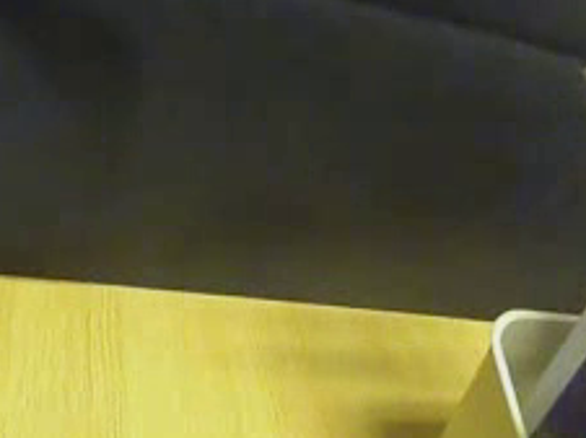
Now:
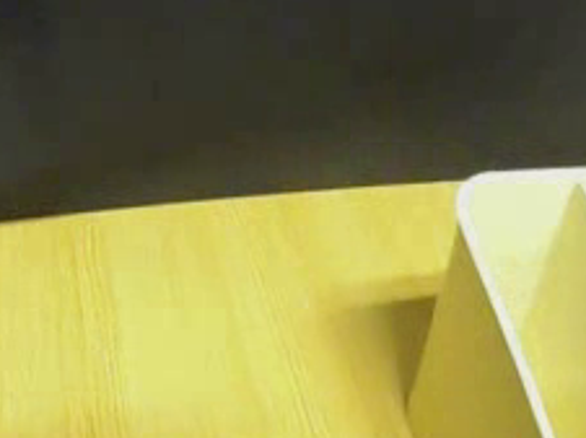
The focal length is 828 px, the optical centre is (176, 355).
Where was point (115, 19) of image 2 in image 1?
[199, 98]
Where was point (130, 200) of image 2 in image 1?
[153, 276]
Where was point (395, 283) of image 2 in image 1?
[393, 404]
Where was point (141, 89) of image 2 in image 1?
[200, 170]
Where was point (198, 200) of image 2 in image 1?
[216, 288]
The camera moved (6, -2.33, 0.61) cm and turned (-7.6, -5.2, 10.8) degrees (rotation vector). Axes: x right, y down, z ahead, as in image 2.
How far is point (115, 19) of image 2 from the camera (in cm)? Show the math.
Same point in image 1: (199, 98)
Lens distortion: too large to triangulate
Depth by eye: about 51.6 cm
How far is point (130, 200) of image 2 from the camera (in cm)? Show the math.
Same point in image 1: (153, 276)
Lens distortion: too large to triangulate
Depth by eye: about 70.1 cm
